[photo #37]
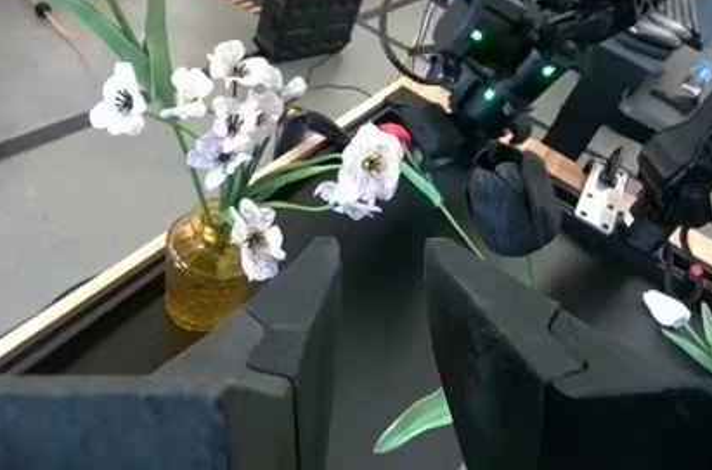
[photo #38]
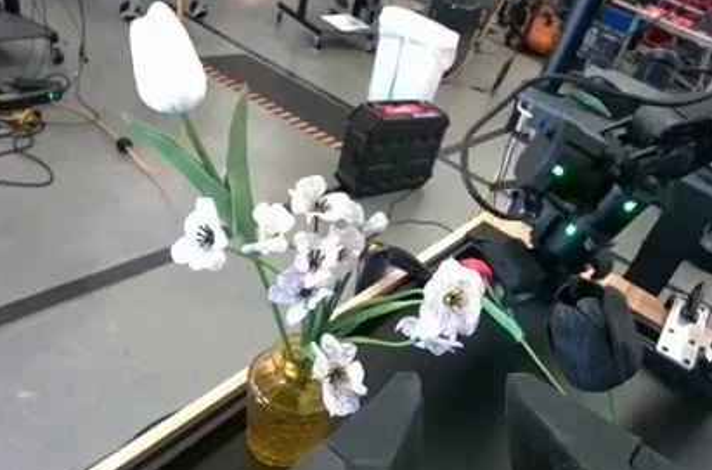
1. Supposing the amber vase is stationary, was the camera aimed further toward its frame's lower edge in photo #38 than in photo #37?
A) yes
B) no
B
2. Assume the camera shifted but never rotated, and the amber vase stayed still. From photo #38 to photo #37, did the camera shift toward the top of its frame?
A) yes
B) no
B
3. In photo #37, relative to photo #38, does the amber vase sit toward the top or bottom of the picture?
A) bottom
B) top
B
